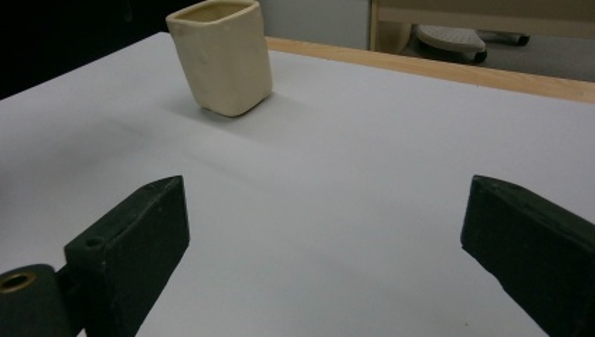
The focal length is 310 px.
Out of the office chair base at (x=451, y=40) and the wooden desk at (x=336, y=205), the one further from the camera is the office chair base.
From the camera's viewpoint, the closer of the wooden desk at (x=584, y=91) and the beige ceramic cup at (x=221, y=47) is the beige ceramic cup.
